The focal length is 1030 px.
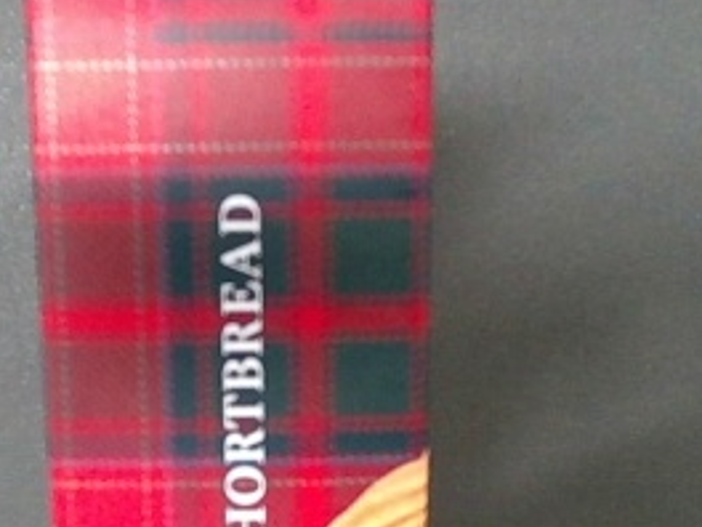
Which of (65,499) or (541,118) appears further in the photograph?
(541,118)

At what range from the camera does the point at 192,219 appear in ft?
0.342

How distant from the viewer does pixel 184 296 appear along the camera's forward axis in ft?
0.345

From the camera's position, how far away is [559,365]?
209 mm

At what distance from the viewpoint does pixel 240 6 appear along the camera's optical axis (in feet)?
0.333

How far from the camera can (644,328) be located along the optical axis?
0.210 meters

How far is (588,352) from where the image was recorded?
21.0 cm

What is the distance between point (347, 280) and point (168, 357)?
0.066 feet

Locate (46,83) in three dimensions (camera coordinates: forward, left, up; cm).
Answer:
(10.1, 3.0, 1.7)

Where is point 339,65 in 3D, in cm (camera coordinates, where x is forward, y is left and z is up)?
(10.4, 0.1, 1.9)

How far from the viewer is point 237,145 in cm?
10.4

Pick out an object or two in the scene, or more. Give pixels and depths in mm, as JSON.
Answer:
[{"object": "red cookie box", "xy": [240, 523], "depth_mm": 107}]

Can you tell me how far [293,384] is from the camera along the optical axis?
0.107 meters

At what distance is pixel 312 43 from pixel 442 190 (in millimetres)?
105

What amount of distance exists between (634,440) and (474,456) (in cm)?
3.3

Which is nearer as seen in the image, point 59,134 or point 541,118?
point 59,134
